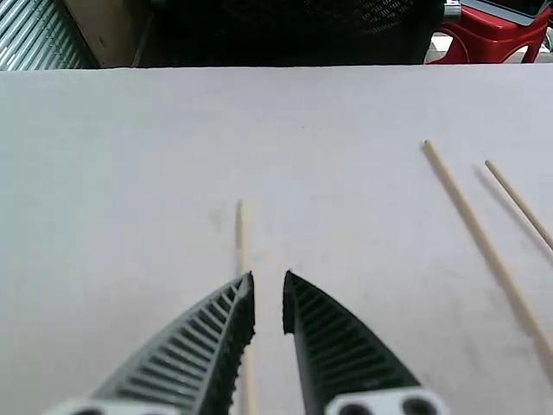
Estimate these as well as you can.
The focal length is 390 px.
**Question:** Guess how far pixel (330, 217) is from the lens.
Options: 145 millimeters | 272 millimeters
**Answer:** 272 millimeters

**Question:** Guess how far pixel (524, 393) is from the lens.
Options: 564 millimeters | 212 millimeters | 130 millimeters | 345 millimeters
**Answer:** 212 millimeters

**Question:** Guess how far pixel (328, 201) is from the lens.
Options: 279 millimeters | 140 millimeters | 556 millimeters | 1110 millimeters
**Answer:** 279 millimeters

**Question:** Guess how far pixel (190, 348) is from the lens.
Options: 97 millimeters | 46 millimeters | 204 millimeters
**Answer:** 97 millimeters

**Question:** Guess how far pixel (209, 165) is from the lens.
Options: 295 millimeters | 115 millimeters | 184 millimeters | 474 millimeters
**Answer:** 295 millimeters

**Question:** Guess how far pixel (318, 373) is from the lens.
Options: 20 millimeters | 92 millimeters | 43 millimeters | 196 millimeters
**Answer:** 92 millimeters

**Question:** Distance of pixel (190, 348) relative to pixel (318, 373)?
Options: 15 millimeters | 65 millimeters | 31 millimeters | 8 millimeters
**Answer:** 31 millimeters

